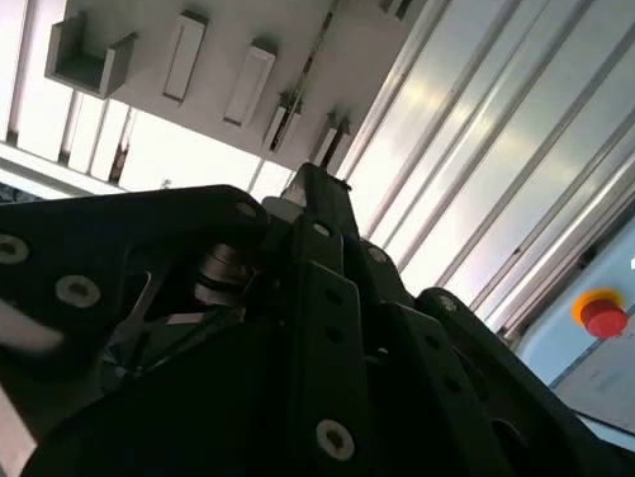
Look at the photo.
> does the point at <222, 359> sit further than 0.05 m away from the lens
yes
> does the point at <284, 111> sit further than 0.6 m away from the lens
no
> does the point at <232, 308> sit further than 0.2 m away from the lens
no
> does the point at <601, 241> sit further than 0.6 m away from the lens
no
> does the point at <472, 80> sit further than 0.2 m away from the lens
yes
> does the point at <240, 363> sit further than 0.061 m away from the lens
yes
